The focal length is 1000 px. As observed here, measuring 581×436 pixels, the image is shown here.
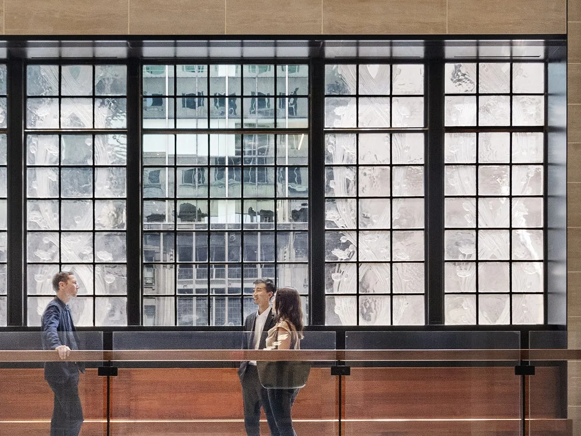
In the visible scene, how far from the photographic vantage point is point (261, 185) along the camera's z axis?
39.8 feet

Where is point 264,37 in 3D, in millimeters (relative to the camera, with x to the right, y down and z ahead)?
(-297, -2092, 11576)

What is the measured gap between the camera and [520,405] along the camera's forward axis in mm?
8587

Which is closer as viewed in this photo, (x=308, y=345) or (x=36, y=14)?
(x=308, y=345)

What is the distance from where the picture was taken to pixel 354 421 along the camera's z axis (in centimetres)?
854

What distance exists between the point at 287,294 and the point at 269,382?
2.49ft

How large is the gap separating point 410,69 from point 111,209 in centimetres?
402

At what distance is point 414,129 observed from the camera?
40.1ft

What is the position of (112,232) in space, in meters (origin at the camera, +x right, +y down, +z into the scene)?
(-2.15, 0.17, 11.96)

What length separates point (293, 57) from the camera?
12.2 meters

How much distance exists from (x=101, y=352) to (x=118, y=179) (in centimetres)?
402

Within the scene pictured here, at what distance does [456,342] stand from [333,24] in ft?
14.6

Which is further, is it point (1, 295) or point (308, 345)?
point (1, 295)

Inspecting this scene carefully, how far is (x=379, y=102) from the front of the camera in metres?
12.3

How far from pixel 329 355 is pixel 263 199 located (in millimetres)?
3887

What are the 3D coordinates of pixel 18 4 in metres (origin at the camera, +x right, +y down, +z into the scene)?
(-3.14, -2.47, 11.41)

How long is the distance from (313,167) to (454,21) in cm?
235

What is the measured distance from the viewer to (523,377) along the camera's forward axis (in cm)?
863

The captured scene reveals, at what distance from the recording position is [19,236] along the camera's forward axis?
11767 mm

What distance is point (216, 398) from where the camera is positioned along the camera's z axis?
321 inches

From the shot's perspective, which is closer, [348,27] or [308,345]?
[308,345]
